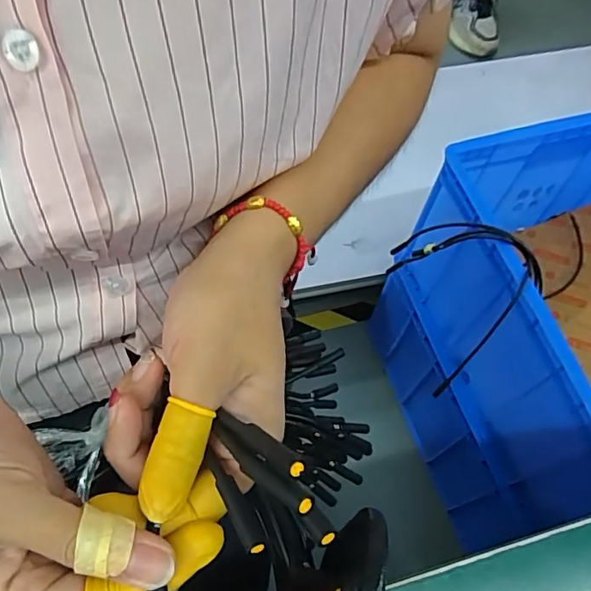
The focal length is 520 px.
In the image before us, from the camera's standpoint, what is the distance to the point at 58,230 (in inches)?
8.64

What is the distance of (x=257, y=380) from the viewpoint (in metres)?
0.213

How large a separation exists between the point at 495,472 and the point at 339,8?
67.9cm

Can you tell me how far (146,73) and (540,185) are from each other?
81.5cm

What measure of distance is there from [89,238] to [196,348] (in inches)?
2.84

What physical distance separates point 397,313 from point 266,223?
746mm

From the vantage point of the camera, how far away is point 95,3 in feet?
0.653

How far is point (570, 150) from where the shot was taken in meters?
0.854

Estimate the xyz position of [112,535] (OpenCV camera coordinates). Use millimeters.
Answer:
(-66, 86, 169)

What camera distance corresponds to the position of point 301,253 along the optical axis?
0.277m

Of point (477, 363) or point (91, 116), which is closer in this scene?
point (91, 116)

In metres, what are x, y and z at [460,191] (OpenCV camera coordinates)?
(0.209, -0.121, 0.746)

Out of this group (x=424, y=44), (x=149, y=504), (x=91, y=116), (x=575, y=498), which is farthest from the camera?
(x=575, y=498)

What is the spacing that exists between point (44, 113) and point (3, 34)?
2.5 centimetres

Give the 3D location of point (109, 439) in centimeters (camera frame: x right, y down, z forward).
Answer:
(-7.7, 6.0, 20.2)

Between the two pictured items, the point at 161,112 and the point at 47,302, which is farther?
the point at 47,302

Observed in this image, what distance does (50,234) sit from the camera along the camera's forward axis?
21.9 cm

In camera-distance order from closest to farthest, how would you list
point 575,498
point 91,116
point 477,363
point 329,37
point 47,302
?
point 91,116, point 329,37, point 47,302, point 575,498, point 477,363

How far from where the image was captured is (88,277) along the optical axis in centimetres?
29.2

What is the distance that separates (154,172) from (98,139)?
0.081ft

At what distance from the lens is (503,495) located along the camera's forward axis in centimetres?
72.9

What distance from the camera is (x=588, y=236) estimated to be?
35.79 inches

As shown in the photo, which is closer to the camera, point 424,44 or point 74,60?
point 74,60
